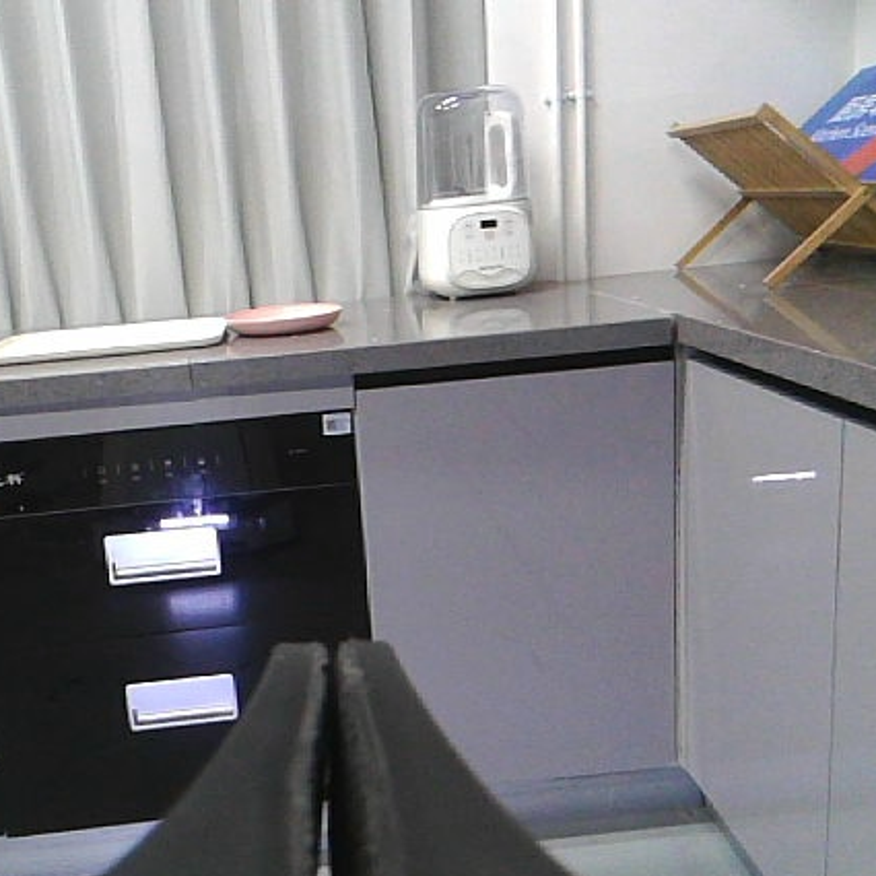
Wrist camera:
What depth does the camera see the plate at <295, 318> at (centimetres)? 157.1 centimetres.
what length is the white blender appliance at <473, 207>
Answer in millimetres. 351 millimetres.
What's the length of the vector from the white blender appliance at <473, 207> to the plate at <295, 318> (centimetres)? 44.5 centimetres.
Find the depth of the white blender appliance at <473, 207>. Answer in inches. 71.0 inches.
